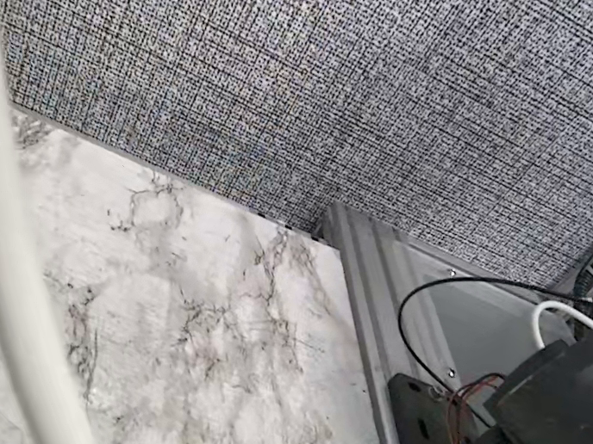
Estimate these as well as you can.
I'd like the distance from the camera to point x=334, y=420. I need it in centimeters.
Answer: Around 38.4 centimeters.
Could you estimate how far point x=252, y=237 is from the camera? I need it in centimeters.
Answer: Around 48.4 centimeters.
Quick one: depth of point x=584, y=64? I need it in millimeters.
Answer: Around 567 millimeters.
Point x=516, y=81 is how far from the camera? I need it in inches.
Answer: Around 22.3 inches.
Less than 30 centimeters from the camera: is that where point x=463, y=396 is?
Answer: No.
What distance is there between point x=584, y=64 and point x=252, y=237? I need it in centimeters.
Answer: Around 32.5 centimeters.
